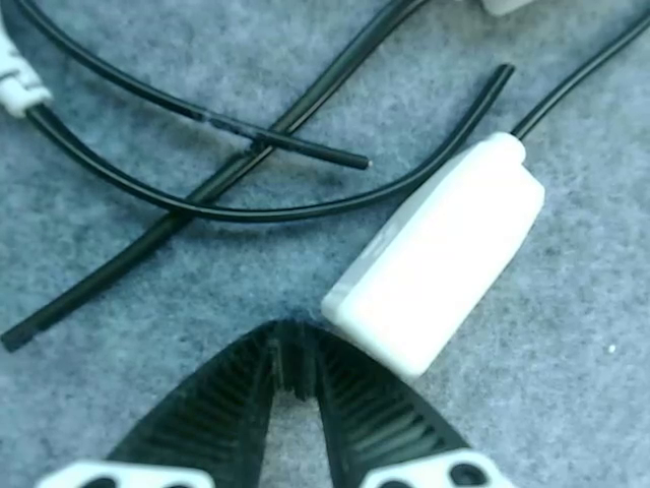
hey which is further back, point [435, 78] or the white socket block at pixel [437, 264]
Point [435, 78] is further.
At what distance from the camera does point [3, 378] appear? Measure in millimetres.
The camera is 111mm from point [3, 378].
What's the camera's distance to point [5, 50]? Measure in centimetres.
It's 9.4cm away.
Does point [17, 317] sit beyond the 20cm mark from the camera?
no
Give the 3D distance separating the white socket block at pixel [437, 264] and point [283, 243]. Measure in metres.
That's roughly 0.043m.
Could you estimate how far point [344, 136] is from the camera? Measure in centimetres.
Around 11.0cm.
